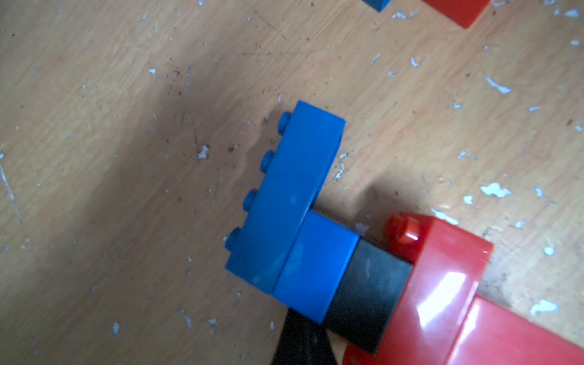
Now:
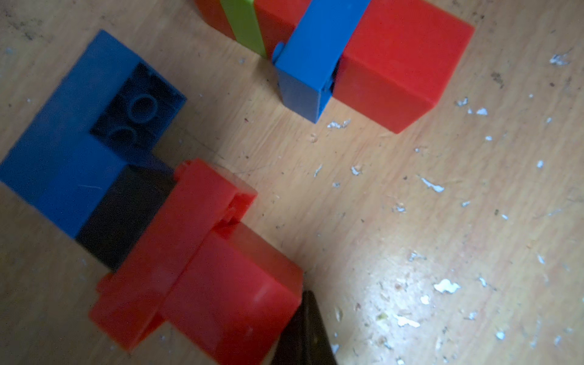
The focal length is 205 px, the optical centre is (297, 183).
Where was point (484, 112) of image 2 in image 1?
[575, 14]
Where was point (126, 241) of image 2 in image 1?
moved
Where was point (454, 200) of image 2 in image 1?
[520, 103]
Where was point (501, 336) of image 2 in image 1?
[550, 252]
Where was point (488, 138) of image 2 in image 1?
[574, 42]
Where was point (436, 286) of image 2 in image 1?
[483, 189]
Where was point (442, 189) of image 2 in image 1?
[507, 90]
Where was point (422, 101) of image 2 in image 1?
out of view
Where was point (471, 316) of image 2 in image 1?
[518, 224]
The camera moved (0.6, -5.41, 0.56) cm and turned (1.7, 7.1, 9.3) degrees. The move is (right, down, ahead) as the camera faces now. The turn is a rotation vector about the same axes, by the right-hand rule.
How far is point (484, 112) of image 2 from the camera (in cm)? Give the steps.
In image 1: (575, 14)
Lens distortion: small, but non-square pixels can throw off triangulation
Estimated depth ≈ 10.3 cm
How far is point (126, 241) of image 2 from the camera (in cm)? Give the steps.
In image 1: it moved, so can't triangulate
Estimated depth ≈ 6.9 cm
